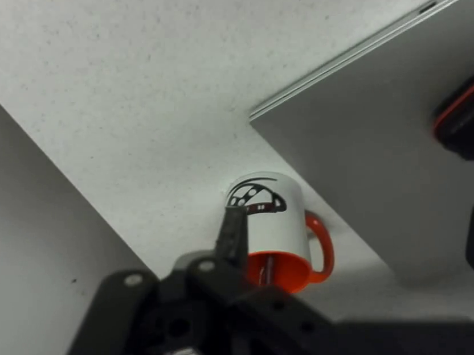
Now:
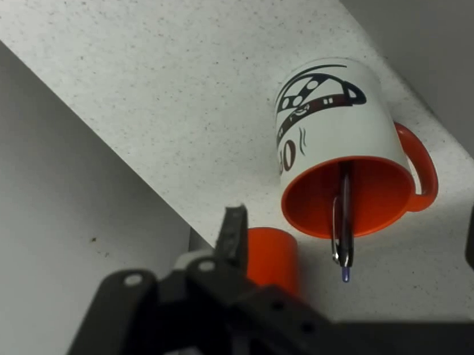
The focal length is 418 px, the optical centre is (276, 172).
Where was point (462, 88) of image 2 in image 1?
[355, 199]
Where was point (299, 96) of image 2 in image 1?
[242, 199]
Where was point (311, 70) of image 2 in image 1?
[253, 180]
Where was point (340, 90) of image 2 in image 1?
[270, 199]
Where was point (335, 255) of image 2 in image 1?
hidden
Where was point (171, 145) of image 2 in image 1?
[146, 216]
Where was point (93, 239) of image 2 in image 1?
[73, 280]
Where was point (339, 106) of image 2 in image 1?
[268, 212]
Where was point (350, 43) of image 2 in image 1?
[281, 164]
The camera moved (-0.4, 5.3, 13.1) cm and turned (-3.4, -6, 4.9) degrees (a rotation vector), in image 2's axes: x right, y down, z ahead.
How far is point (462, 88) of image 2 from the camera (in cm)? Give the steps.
Match in image 1: (355, 199)
Lens distortion: small
Without the rotation = (355, 199) rotated by (3.4, 6, -4.9) degrees = (402, 166)
Disparity in y = 166 − 88 = 78 px
Pixels from centre = 166 − 172 = -6 px
Depth = (focal length × move down − pixels from centre × move ahead) ÷ disparity = (418 × 5.3 − (-6) × 13.1) ÷ 78 = (2215.4 − (-78.6)) ÷ 78 = 2294 ÷ 78 = 29.4 cm
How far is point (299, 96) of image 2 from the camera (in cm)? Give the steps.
Match in image 1: (242, 199)
Lens distortion: small
Without the rotation = (242, 199) rotated by (3.4, 6, -4.9) degrees = (287, 175)
Disparity in y = 175 − 96 = 79 px
Pixels from centre = 175 − 172 = 3 px
Depth = (focal length × move down − pixels from centre × move ahead) ÷ disparity = (418 × 5.3 − 3 × 13.1) ÷ 79 = (2215.4 − 39.3) ÷ 79 = 2176.1 ÷ 79 = 27.5 cm
